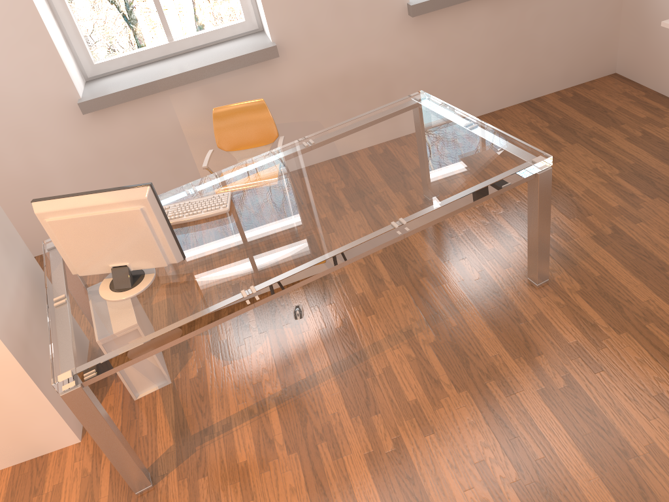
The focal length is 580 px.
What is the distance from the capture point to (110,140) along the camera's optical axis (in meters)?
3.97

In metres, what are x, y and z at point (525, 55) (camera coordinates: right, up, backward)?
(1.47, 1.50, -4.44)

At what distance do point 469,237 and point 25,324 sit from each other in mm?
2389

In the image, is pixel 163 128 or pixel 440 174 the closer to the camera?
pixel 440 174

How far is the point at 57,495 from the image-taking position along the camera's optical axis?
2.60m

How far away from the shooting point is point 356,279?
335 cm

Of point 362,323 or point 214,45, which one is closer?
point 362,323

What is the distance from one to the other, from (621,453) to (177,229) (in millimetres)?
2108

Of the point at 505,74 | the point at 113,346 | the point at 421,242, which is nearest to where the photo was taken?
the point at 113,346

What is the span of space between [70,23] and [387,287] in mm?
2713

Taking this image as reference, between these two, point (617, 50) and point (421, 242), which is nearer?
point (421, 242)

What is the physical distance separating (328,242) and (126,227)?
808 mm

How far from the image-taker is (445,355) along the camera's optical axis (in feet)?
9.12

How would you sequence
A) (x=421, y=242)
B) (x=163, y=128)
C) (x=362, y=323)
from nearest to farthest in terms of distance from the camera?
(x=362, y=323), (x=421, y=242), (x=163, y=128)

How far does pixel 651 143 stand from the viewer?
3839mm

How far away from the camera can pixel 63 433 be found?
275 cm

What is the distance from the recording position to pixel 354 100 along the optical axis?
14.0 ft

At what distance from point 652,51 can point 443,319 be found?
9.41 feet

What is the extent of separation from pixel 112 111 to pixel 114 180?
1.67 ft

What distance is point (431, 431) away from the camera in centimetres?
247

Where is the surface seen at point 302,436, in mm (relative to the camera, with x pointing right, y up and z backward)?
(-144, -825, -2581)

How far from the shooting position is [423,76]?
4.31 metres

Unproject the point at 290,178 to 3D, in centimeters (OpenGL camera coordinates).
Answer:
(-22, 36, -290)
